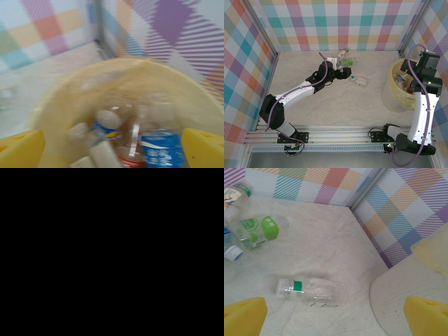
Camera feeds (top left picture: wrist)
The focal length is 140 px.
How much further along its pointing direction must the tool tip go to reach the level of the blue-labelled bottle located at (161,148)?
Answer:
~7.1 cm
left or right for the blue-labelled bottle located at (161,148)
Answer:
Right
